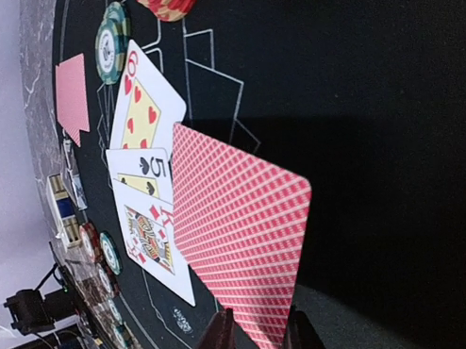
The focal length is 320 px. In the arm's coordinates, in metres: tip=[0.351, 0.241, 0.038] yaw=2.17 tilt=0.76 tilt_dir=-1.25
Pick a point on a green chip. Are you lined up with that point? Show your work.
Green chip: pixel (110, 49)
Spot straight below the gripper: (302, 292)
Offset right in the picture ≈ -0.129 m
Offset up in the picture ≈ 0.095 m
Picture right, in the arm's axes = (cos(yaw), sin(yaw)) = (cos(2.17), sin(2.17)) = (-0.564, 0.826)
Picture up, in the arm's axes = (-sin(yaw), cos(yaw)) = (-0.826, -0.564)
Move = offset right · picture right + offset up · picture up = -0.129 · (-0.564, 0.826) + 0.095 · (-0.826, -0.564) = (-0.006, -0.160) m
Target = tip + move = (0.351, 0.241) + (-0.006, -0.160) = (0.345, 0.081) m
Length of the move = √((-0.006)² + (-0.160)²) = 0.160 m
Lined up (within 0.02 m)? 0.160 ≥ 0.02, so no
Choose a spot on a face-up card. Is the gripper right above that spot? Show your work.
Face-up card: pixel (144, 216)
Spot straight below the gripper: (302, 292)
Offset right in the picture ≈ -0.116 m
Offset up in the picture ≈ -0.005 m, ignoring height (the point only appears above the landing spot because of the viewpoint)
Picture right, in the arm's axes = (cos(yaw), sin(yaw)) = (cos(2.17), sin(2.17)) = (-0.564, 0.826)
Picture up, in the arm's axes = (-sin(yaw), cos(yaw)) = (-0.826, -0.564)
Move = offset right · picture right + offset up · picture up = -0.116 · (-0.564, 0.826) + (-0.005) · (-0.826, -0.564) = (0.070, -0.093) m
Target = tip + move = (0.351, 0.241) + (0.070, -0.093) = (0.421, 0.148) m
Length of the move = √(0.070² + (-0.093)²) = 0.116 m
Lined up (within 0.02 m)? 0.116 ≥ 0.02, so no
